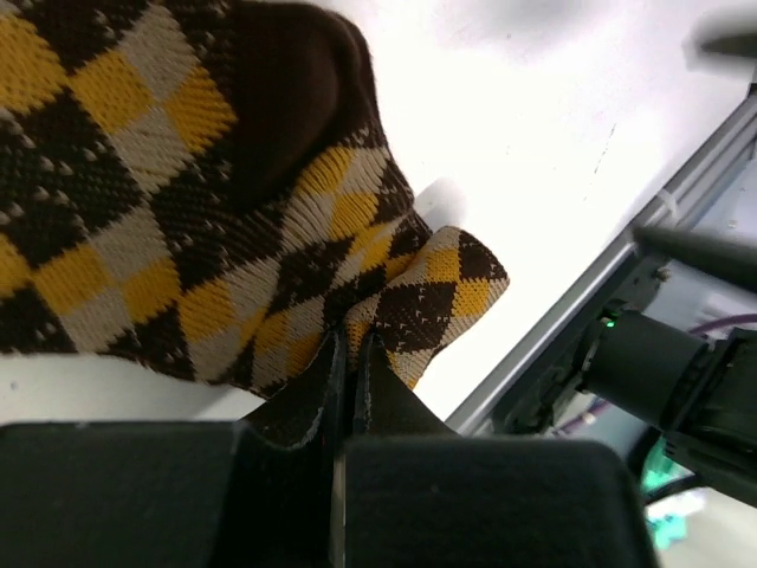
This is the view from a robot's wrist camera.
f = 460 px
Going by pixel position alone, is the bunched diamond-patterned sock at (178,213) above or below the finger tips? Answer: In the picture, the bunched diamond-patterned sock at (178,213) is above the finger tips.
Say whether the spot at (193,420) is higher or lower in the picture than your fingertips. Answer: In the picture, the spot at (193,420) appears lower than the fingertips.
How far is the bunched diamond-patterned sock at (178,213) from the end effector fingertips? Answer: Something like 7.1 cm.
